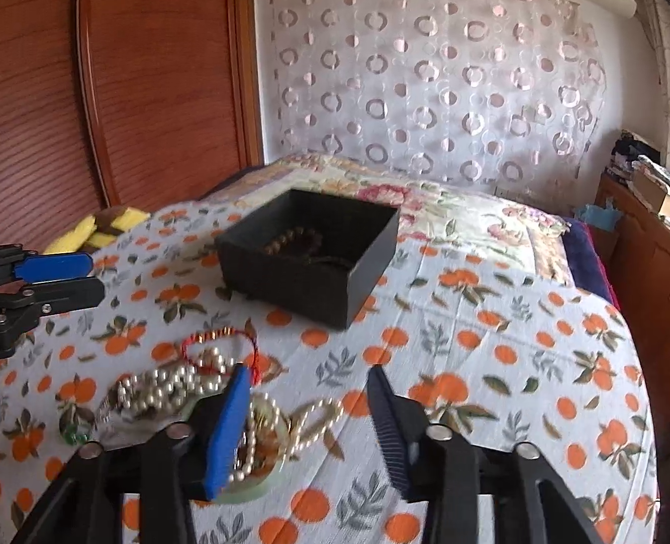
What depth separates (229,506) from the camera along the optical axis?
127 mm

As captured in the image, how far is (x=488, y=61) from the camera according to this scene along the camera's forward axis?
1.401m

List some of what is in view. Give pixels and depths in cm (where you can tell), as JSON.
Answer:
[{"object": "wooden wardrobe", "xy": [59, 83]}, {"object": "box", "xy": [310, 264], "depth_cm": 21.6}, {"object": "red cord bracelet", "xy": [220, 342]}, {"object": "brown bead bracelet", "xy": [292, 236]}, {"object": "green jade bangle", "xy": [255, 490]}]

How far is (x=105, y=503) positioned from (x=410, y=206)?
115.2 cm

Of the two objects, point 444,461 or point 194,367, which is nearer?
point 444,461

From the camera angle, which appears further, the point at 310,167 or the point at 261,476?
the point at 310,167

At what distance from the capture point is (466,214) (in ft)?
3.509

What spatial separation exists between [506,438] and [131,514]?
24.2cm

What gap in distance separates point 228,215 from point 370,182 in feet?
3.173

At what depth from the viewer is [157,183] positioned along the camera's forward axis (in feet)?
3.039

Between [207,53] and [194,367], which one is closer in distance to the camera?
[194,367]

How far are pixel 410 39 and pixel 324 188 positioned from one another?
1.298 meters

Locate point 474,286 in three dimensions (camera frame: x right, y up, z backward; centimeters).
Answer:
(14.1, -1.2, -28.9)

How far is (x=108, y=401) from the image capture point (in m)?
0.172

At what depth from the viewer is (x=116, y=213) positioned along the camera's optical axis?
550 millimetres

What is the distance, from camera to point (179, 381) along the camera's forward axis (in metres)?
0.184

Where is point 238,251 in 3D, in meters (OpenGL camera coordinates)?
(-0.078, 0.017, -0.244)

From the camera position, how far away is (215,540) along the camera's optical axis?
4.28 inches
